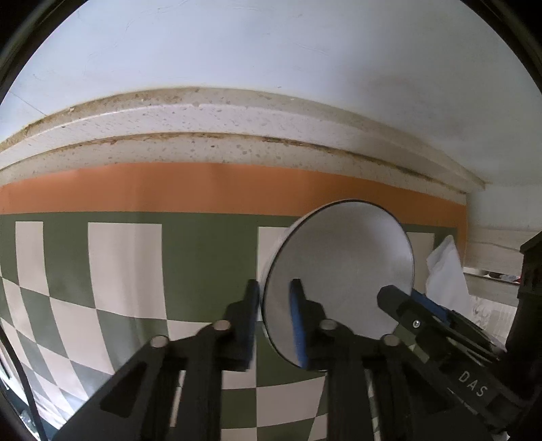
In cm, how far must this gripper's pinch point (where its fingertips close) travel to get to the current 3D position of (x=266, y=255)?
3.8

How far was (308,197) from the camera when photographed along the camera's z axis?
17.3 cm

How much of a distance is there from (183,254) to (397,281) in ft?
0.539

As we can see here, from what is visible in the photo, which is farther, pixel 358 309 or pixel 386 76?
pixel 358 309

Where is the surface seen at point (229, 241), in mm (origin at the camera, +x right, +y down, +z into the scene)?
(-34, 8, 158)

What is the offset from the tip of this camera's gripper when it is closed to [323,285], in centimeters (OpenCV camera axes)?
(3.5, 0.4, 1.3)

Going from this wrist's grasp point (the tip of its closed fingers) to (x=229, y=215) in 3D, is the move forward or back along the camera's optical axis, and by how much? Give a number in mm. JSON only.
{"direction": "forward", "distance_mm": 27}

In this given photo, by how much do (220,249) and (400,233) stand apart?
13.5 cm

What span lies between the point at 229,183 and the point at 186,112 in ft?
0.214

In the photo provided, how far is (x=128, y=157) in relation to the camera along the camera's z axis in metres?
0.135

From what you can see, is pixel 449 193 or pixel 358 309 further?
pixel 449 193

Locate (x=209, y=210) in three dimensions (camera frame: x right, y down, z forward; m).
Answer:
(-0.050, -0.016, 0.154)

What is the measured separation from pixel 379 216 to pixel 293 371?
16.5cm

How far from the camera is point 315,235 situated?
137 mm

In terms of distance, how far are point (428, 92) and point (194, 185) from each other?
0.602 ft

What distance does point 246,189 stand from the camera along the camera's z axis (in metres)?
0.160

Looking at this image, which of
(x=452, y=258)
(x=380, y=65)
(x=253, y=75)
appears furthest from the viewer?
(x=452, y=258)

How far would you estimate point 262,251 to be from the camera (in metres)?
0.164

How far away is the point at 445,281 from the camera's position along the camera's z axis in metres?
0.206

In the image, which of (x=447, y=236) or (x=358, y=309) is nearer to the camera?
(x=358, y=309)

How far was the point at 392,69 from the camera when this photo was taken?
0.077 metres

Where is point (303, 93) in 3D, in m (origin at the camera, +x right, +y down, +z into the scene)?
(0.019, -0.094, 0.119)

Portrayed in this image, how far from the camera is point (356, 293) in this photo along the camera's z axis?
145mm

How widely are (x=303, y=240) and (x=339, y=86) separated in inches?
4.16

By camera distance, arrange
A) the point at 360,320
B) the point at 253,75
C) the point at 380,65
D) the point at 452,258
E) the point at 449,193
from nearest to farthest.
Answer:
the point at 380,65 → the point at 253,75 → the point at 360,320 → the point at 452,258 → the point at 449,193

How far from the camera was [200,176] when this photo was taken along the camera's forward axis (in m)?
0.151

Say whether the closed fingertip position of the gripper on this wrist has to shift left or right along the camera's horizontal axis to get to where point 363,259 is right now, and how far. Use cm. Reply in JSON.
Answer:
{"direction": "right", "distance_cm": 6.6}
